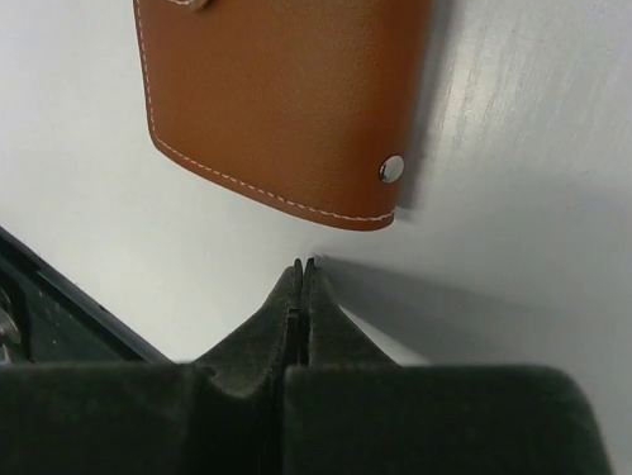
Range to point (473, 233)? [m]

0.114

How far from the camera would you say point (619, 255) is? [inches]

3.8

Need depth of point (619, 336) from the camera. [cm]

10.4

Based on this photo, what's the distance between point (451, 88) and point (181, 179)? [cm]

10.2

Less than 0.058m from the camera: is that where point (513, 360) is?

No

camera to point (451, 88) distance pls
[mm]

102

